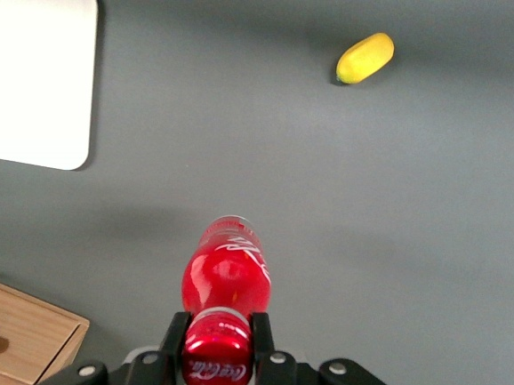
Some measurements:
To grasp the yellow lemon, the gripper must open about 5 cm.
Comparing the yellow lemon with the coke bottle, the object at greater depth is the yellow lemon.
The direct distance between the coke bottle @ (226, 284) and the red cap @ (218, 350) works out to 5 cm.
